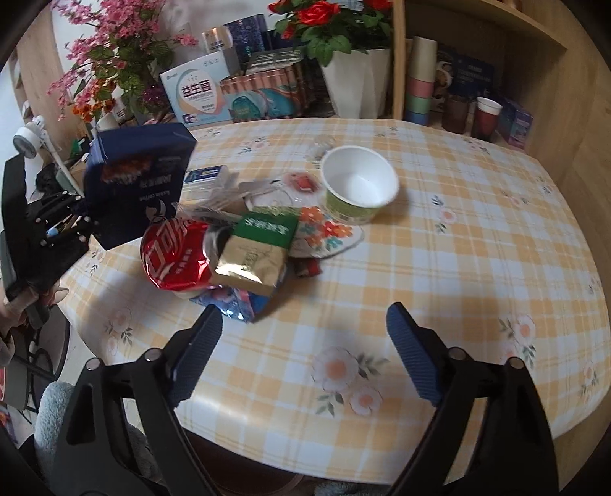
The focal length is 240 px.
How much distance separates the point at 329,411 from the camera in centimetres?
15.6

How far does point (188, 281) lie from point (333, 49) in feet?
1.416

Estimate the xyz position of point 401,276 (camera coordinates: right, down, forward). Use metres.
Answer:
(0.098, 0.033, 0.225)

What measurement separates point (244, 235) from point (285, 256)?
0.043 metres

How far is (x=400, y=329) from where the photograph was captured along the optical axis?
0.309ft

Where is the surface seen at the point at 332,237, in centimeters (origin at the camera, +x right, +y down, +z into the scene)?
(2.9, -0.8, 26.1)

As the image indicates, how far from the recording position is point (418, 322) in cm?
19.3

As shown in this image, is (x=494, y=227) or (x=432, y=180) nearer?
(x=494, y=227)

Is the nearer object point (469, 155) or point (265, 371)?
point (265, 371)

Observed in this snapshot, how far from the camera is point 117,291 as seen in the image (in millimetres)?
252

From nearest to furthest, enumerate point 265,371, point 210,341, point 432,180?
point 210,341 < point 265,371 < point 432,180

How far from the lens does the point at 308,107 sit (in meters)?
0.572

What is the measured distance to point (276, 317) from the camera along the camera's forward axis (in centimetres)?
21.5

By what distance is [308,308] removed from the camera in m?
0.218

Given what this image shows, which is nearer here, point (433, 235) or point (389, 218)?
point (433, 235)

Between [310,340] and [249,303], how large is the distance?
6.3cm

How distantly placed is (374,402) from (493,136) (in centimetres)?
63.2

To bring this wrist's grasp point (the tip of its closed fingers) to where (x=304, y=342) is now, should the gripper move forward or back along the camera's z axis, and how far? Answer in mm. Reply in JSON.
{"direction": "forward", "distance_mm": 68}

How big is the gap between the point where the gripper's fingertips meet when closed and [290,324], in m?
0.090

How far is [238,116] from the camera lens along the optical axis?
54.7 centimetres

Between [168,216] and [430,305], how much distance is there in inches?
13.81

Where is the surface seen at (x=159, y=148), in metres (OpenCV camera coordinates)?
(-0.156, -0.103, 0.201)

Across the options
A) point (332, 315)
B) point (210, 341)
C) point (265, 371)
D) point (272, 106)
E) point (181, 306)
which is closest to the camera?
point (210, 341)

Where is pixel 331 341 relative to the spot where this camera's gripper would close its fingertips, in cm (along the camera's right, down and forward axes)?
(2.1, 4.9, 6.6)

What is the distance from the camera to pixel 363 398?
0.160 m

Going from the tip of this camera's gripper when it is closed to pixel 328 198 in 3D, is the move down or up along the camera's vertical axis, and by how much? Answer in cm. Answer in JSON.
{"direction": "up", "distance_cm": 8.5}

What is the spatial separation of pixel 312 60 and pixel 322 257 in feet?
1.990
